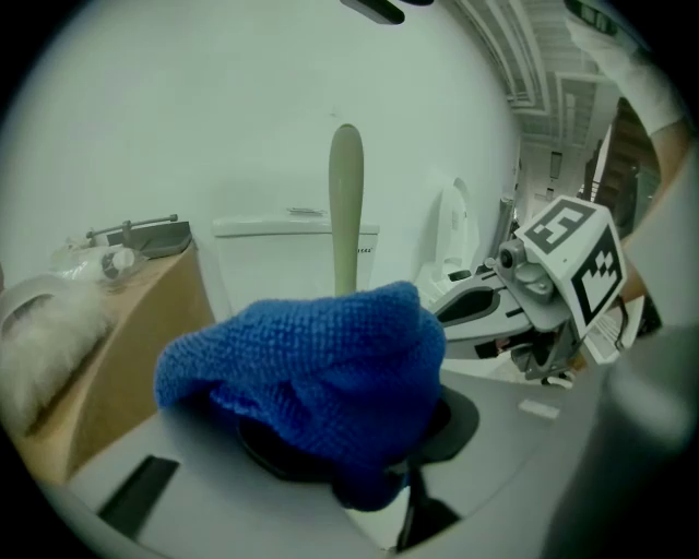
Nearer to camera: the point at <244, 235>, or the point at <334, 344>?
The point at <334, 344>
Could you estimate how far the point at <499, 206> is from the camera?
Approximately 59.5 inches
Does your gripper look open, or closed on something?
Closed on something
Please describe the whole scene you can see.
A crumpled blue cloth is at my gripper, with a pale handle rising behind it and a white toilet tank against a pale wall. To the left is a tan wooden surface with a fluffy white item and a few other things on it. To the right is another gripper device carrying a white block with black square markers, with part of a person's arm near the edge.
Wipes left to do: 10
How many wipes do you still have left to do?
10 wipes
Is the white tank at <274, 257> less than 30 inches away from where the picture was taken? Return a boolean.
True
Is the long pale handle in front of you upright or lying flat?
Upright
